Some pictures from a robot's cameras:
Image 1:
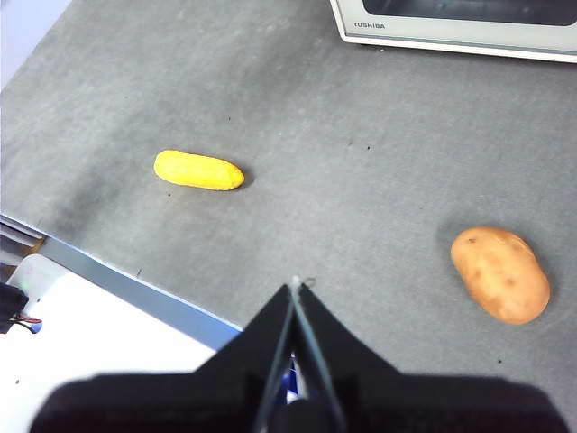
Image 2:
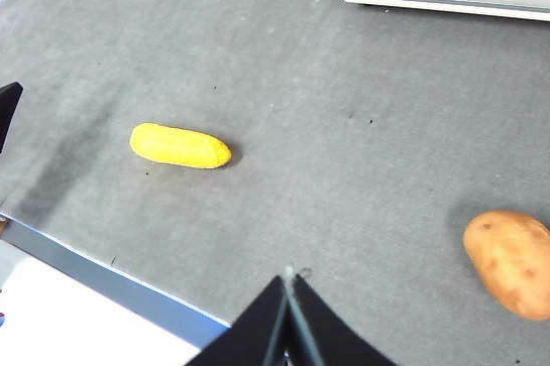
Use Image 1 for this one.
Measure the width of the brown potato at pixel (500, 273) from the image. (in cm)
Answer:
6.2 centimetres
